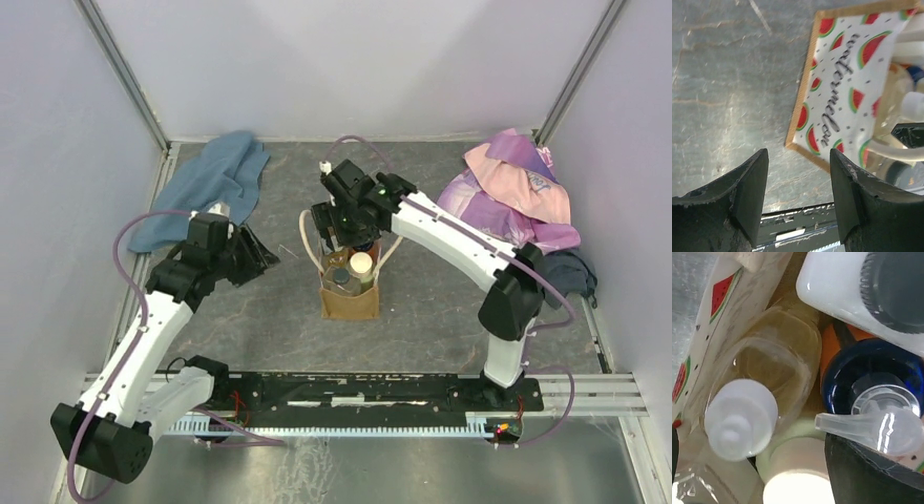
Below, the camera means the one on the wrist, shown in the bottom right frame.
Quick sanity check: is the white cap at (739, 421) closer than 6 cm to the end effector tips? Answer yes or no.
yes
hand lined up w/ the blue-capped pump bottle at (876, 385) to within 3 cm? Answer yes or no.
no
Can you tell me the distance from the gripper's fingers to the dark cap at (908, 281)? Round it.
9 cm
